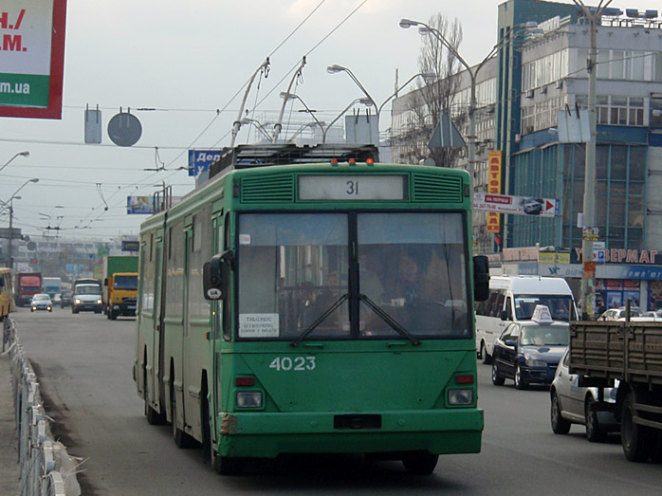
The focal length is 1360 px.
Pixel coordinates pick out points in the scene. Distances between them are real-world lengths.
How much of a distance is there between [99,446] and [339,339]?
206 inches

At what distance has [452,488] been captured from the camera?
1202 centimetres

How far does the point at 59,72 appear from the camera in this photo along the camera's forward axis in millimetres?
16564

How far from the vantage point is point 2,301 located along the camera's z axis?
230ft

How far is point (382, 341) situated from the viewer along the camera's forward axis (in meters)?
11.8

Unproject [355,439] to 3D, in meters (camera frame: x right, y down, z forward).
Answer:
(0.21, 1.64, 11.64)

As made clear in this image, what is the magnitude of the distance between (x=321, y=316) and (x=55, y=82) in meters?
6.35

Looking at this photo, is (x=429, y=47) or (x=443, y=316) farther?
(x=429, y=47)

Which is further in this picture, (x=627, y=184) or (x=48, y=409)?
(x=627, y=184)

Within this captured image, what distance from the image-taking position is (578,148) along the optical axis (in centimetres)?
6838

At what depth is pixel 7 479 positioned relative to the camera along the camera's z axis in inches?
508

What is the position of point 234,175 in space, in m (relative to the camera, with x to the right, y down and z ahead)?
(-0.86, -0.64, 12.10)

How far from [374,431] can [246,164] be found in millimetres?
3086

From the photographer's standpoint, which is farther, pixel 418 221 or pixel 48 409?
pixel 48 409

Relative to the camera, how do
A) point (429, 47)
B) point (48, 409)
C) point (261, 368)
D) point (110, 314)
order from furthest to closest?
point (110, 314) > point (429, 47) > point (48, 409) > point (261, 368)

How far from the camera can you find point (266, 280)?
38.9 feet

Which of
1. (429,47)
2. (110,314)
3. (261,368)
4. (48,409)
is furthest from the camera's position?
(110,314)

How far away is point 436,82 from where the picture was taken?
61.4m

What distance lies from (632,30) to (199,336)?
5998cm

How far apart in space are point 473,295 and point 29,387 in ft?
13.7

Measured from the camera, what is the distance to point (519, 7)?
247ft

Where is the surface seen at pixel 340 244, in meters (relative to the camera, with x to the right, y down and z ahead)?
(0.09, -0.03, 11.93)

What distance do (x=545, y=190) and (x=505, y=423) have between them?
51469 mm
